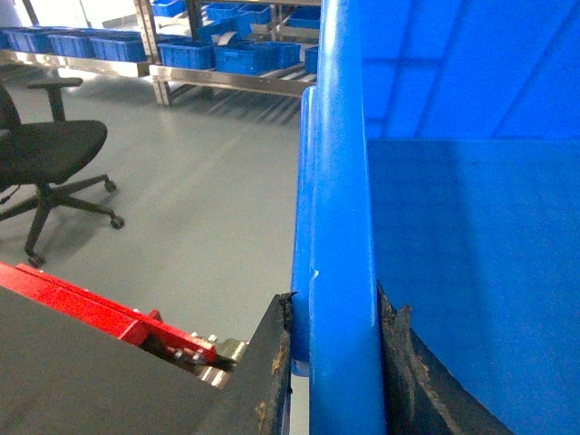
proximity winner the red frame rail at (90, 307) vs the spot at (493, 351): spot at (493, 351)
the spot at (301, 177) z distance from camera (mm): 129
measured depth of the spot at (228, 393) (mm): 67
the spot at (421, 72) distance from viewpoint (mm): 241
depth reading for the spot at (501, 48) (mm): 225
